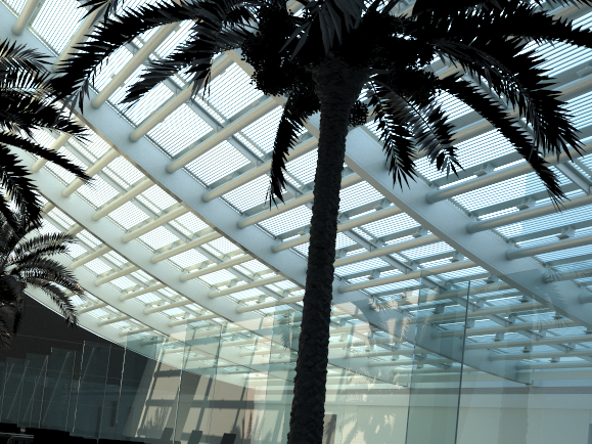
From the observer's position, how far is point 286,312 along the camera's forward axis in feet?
32.8

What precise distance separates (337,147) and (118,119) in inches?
482

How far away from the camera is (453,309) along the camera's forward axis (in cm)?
756

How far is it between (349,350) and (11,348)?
29.0 meters

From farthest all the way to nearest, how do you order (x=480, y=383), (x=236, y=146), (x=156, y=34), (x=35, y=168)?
(x=35, y=168) → (x=236, y=146) → (x=156, y=34) → (x=480, y=383)

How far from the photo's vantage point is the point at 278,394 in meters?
9.78

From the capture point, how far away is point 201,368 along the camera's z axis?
40.8 feet

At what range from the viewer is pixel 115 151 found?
66.9 feet

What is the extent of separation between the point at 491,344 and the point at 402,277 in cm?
1147

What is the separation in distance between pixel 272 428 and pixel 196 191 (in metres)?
10.8

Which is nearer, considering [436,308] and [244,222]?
[436,308]

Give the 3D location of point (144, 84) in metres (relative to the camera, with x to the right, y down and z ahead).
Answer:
(-1.49, -1.34, 9.45)

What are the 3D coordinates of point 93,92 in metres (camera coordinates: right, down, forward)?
(-4.07, -2.54, 19.27)

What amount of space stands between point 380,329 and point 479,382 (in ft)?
5.68

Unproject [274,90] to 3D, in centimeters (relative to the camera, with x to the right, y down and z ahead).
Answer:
(-18, -113, 822)

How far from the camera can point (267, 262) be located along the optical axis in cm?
2038

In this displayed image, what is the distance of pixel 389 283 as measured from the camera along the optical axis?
759 inches

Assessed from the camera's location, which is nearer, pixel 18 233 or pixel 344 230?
pixel 18 233

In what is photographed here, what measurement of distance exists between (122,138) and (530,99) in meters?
13.3

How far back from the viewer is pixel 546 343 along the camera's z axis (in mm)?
6636

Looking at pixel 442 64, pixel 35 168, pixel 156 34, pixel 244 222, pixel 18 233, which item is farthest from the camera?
pixel 35 168

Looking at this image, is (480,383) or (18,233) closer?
(480,383)

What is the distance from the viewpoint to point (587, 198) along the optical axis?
12932mm
